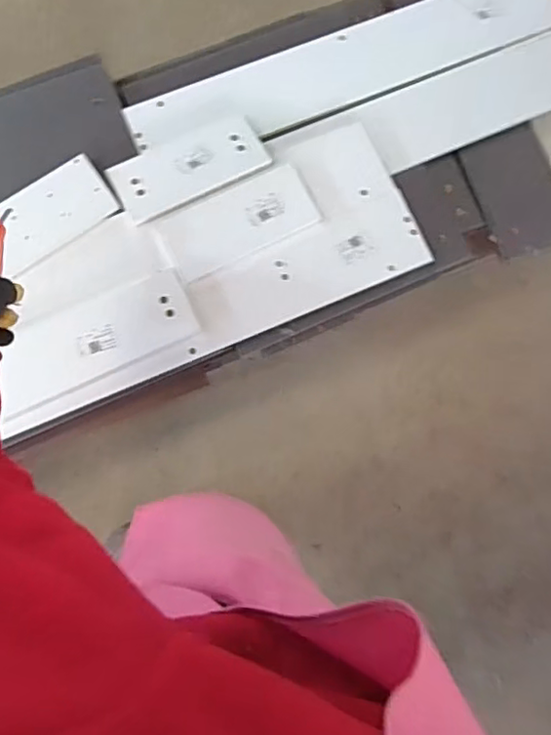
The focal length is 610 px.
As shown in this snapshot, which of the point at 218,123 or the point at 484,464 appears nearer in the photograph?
the point at 218,123

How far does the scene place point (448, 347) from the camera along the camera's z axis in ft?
4.446

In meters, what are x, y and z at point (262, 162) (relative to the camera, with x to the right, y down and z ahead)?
(-0.025, -0.319, 0.914)

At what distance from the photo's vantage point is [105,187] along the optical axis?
0.868 m

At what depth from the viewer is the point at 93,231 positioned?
0.867m

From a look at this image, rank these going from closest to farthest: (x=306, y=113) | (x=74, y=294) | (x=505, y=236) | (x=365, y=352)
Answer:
1. (x=74, y=294)
2. (x=306, y=113)
3. (x=505, y=236)
4. (x=365, y=352)

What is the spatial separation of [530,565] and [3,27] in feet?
5.486

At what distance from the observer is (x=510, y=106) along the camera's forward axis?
1052 mm

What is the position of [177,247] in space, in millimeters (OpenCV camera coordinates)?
(-152, -182, 881)

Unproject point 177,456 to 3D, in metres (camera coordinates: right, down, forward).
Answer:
(-0.213, 0.174, 1.263)

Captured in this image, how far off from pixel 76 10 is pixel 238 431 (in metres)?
1.053

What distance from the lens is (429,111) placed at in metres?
1.019

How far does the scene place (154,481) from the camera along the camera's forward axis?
1.249 metres

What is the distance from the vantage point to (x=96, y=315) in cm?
87.7

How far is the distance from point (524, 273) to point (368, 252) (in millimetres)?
551

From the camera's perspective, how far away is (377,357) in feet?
4.344

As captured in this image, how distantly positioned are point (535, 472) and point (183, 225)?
94.5 centimetres

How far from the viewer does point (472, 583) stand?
55.06 inches

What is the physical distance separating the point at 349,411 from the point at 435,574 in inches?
14.34

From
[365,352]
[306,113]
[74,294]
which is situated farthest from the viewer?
[365,352]

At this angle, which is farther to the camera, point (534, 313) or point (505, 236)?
point (534, 313)

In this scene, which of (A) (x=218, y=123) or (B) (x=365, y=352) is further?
(B) (x=365, y=352)

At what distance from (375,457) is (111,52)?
1.092m
